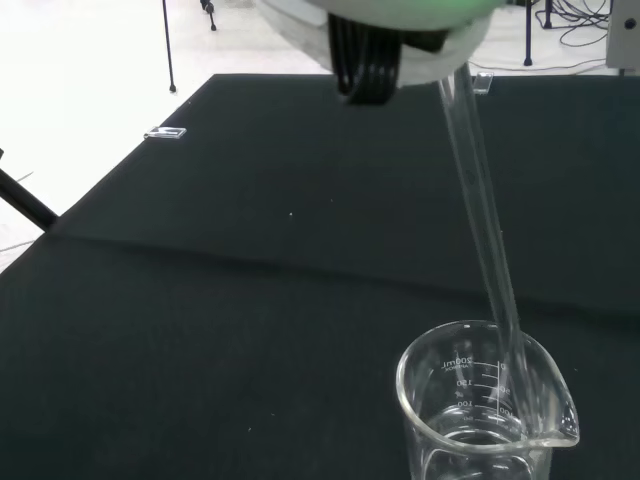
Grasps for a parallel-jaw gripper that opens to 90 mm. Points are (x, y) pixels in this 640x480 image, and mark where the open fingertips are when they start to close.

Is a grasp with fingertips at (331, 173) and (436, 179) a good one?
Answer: No

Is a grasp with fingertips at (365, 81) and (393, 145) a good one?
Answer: No

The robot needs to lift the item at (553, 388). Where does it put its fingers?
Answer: [[404, 169], [505, 167]]

